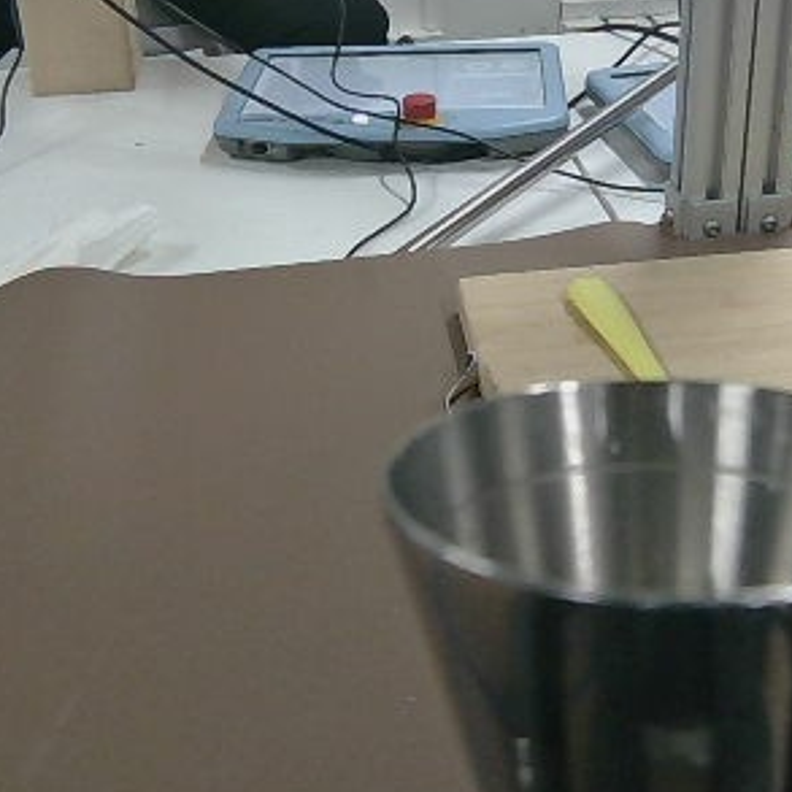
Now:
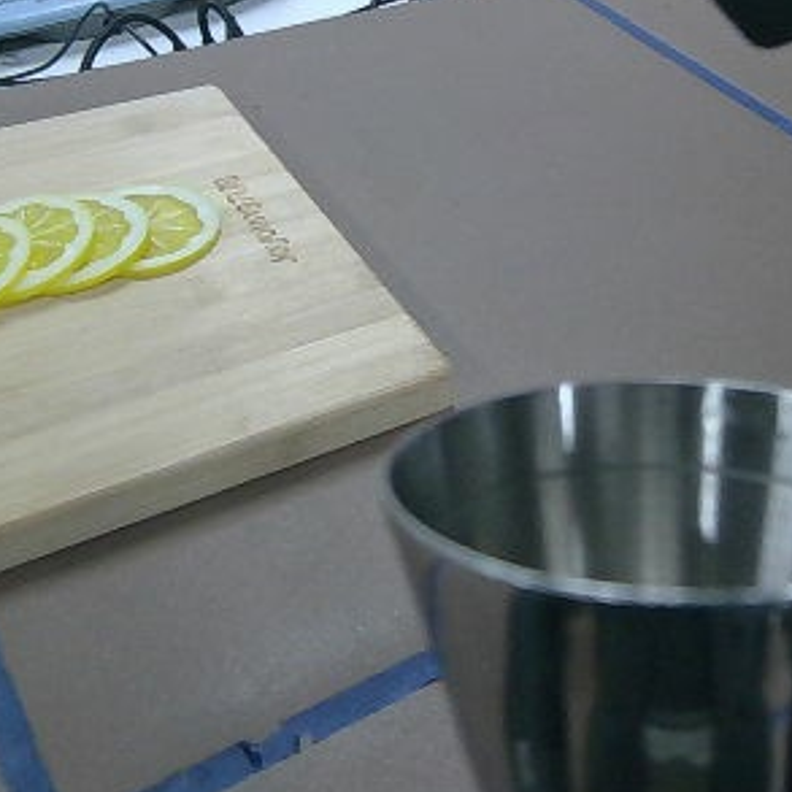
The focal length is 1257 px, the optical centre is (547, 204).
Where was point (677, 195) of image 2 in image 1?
out of view
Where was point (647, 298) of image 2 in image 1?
out of view
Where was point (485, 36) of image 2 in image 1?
out of view
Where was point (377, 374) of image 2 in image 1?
out of view
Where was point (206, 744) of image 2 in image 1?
out of view
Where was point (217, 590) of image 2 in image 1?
out of view
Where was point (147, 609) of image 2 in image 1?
out of view
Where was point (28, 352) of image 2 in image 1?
out of view
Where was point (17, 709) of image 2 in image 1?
out of view
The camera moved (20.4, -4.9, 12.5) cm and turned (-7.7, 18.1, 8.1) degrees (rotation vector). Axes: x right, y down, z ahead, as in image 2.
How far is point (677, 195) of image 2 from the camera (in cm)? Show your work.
In image 1: out of view, so can't triangulate
Estimated depth ~ 54.9 cm
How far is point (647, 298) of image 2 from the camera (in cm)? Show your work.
In image 1: out of view, so can't triangulate
Estimated depth ~ 48.4 cm
